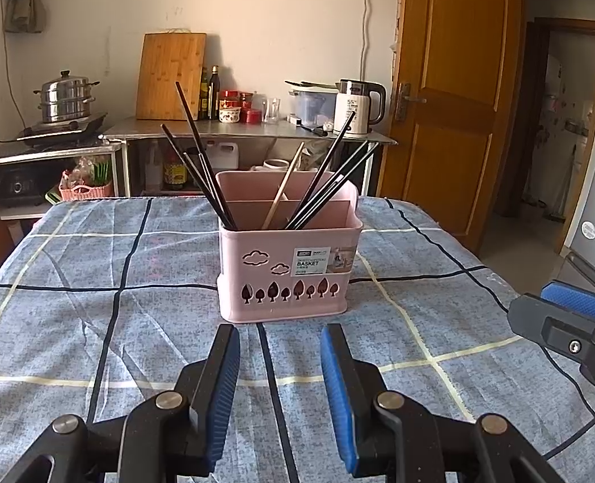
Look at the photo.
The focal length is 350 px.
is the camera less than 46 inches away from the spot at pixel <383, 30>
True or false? false
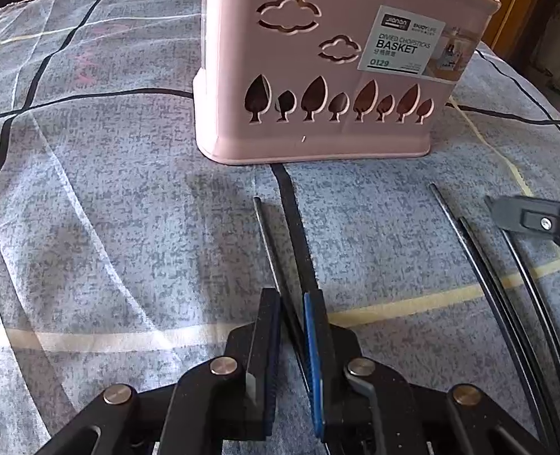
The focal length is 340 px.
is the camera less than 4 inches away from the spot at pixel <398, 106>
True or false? false
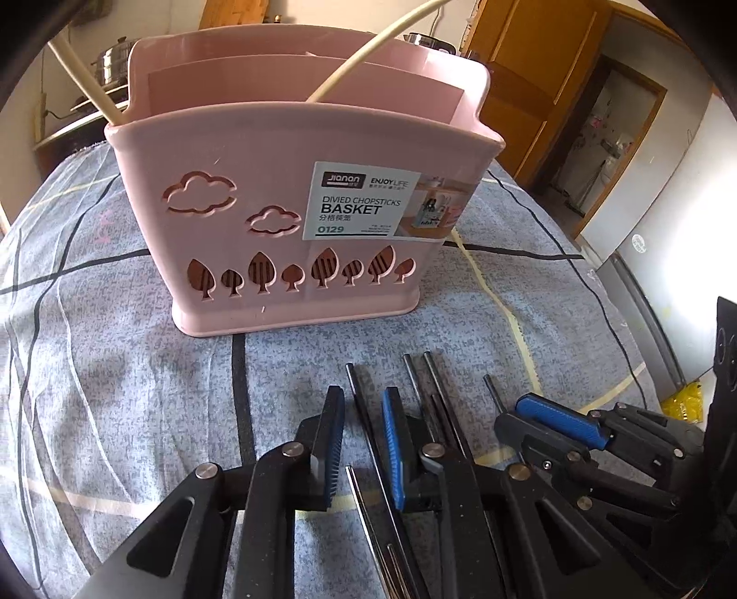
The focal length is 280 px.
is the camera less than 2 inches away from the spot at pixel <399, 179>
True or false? false
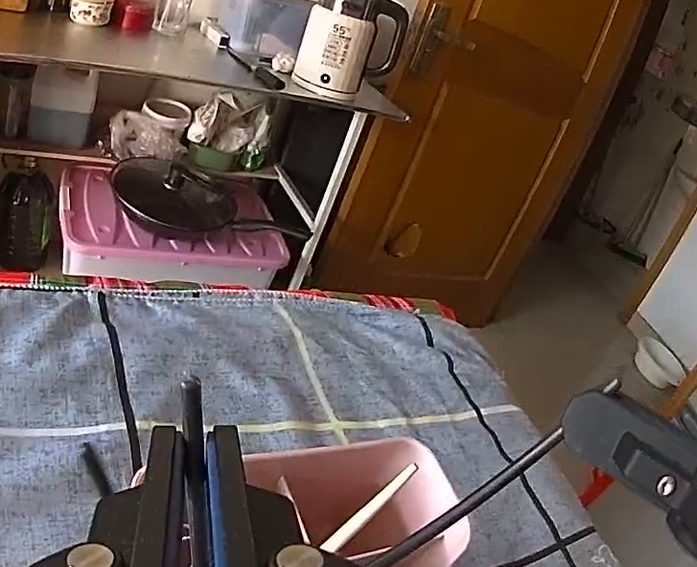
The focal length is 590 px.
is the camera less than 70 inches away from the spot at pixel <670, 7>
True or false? false
